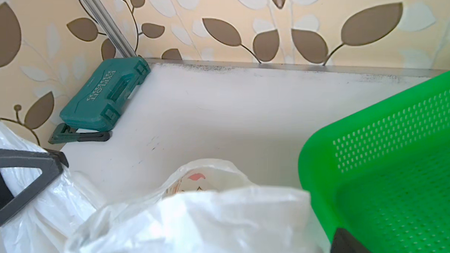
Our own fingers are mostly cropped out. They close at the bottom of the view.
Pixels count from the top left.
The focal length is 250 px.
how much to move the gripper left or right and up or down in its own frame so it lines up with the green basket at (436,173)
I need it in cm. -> It's 30.7 cm to the right and 14.8 cm down in the gripper's frame.
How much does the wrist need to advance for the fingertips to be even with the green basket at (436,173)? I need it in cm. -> Still 20.9 cm.
